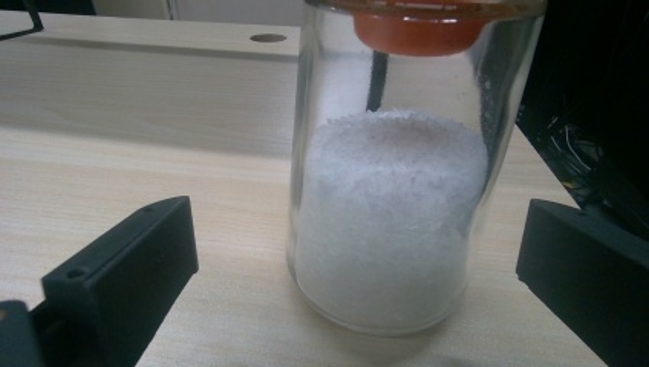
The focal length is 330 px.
- pixel (444, 250) camera range: 3 inches.
- Euclidean distance pixel (267, 112) to pixel (317, 289): 6 inches.
- depth of pixel (466, 156): 3 inches.
- pixel (317, 289) observed depth: 4 inches.
- pixel (435, 58) vs pixel (54, 227) nearer camera: Pixel (435, 58).
- pixel (346, 80) distance to camera: 3 inches.
- pixel (267, 112) camera distance: 9 inches.
- d(pixel (466, 156), pixel (435, 58)): 1 inch.
